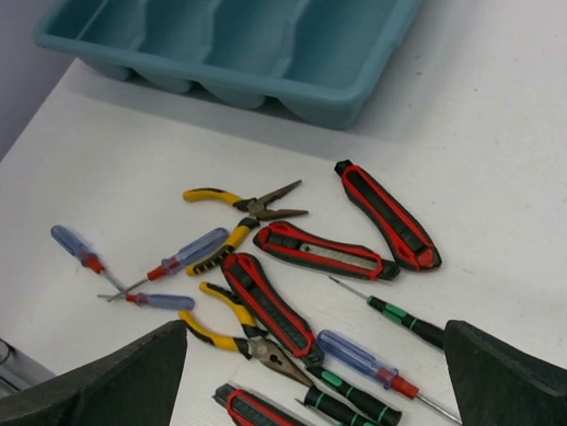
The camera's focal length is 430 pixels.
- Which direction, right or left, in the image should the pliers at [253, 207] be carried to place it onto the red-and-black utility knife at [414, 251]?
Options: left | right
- right
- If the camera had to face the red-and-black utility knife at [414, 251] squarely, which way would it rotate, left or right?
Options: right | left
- right
